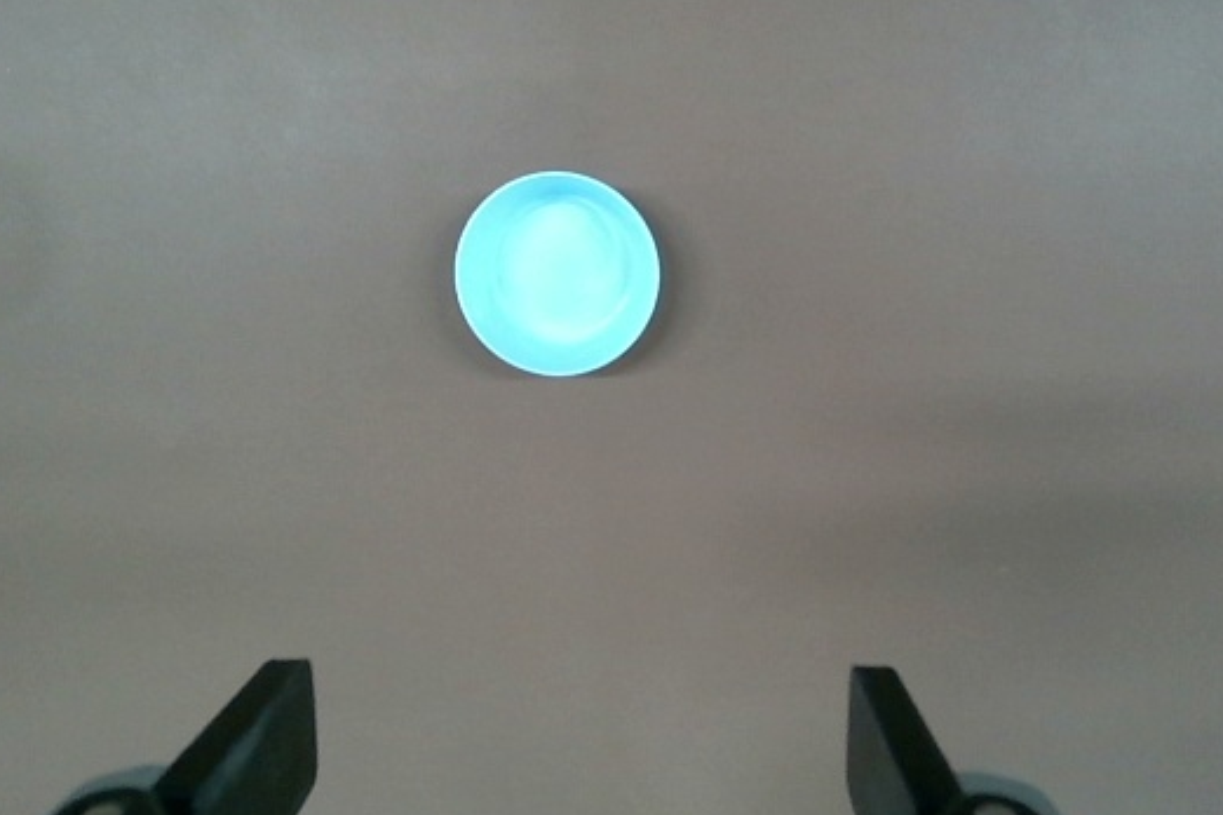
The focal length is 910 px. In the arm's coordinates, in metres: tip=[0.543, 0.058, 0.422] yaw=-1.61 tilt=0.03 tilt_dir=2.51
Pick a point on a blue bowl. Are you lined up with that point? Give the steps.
Blue bowl: at (559, 266)
Going straight down, the gripper lands at: (638, 356)
Error right in the picture: about -0.048 m
Error up in the picture: about 0.058 m
Picture right, in the arm's axes = (cos(yaw), sin(yaw)) = (cos(-1.61), sin(-1.61)) = (-0.039, -0.999)
Picture up, in the arm's axes = (-sin(yaw), cos(yaw)) = (0.999, -0.039)
Move = error right * picture right + error up * picture up = -0.048 * (-0.039, -0.999) + 0.058 * (0.999, -0.039) = (0.060, 0.046) m
Goal = tip + move = (0.543, 0.058) + (0.060, 0.046) = (0.603, 0.104) m
Distance to move = sqrt(0.060^2 + 0.046^2) = 0.076 m
Lined up (within 0.02 m)? 0.076 >= 0.02, so no
